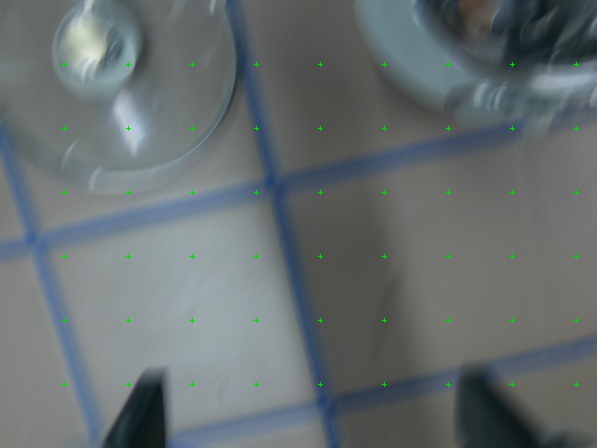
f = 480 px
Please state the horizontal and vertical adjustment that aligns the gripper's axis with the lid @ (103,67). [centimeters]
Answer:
left 14.8 cm, then up 15.1 cm
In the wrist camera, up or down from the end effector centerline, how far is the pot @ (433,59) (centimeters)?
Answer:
up 14.8 cm
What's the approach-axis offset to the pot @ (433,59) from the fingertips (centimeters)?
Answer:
approximately 19.5 cm
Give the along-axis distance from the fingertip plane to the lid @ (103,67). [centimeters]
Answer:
approximately 23.9 cm
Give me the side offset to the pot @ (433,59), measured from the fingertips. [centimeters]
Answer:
right 10.3 cm
